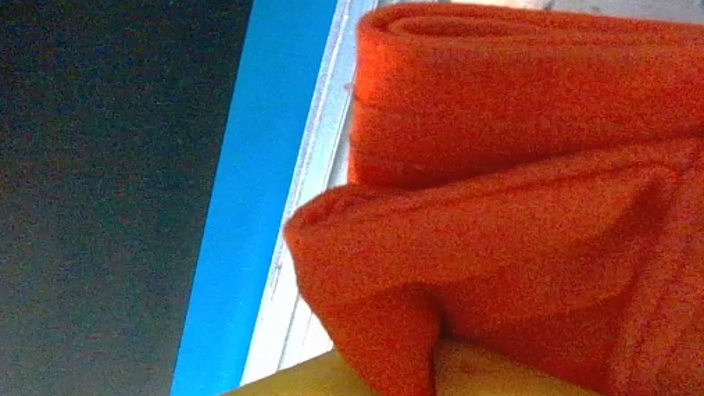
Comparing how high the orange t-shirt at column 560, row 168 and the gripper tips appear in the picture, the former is higher.
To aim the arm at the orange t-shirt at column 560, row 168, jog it 0.019 meters to the right and 0.041 meters up.
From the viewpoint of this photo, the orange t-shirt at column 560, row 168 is 0.070 meters away.
